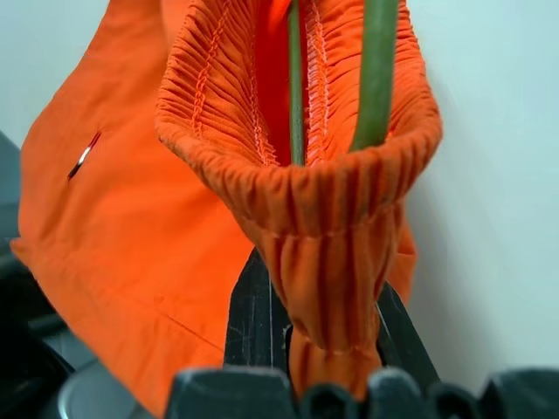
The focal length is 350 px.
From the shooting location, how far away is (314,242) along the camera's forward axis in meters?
0.06

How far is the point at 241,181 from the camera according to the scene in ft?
0.20

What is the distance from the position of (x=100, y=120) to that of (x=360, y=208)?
0.715 feet

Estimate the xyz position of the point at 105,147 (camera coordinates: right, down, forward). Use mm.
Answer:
(-107, -38, 215)

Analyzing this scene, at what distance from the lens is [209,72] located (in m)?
0.11

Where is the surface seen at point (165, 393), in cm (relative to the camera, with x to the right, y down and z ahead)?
(-4.7, 8.0, 14.8)

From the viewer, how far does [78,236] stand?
204 mm

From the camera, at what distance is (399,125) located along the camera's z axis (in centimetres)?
7.4

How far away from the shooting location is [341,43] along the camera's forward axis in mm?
119

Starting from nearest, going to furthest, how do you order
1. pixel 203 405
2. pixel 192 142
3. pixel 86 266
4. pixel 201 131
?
pixel 203 405, pixel 192 142, pixel 201 131, pixel 86 266

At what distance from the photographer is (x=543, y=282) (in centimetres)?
20.5

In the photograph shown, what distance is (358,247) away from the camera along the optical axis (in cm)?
6.3

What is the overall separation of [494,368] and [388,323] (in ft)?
0.59

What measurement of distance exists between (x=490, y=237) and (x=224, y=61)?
0.20 meters

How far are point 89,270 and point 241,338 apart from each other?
165 millimetres

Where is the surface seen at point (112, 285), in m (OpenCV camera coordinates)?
(-0.087, 0.041, 0.182)

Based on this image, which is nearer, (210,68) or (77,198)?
(210,68)

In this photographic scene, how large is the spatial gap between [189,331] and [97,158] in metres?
0.13

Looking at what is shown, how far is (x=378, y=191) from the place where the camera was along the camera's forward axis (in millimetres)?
60

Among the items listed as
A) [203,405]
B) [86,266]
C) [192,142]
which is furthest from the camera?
[86,266]

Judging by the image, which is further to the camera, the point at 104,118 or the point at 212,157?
the point at 104,118

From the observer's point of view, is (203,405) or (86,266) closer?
(203,405)

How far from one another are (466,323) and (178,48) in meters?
0.21
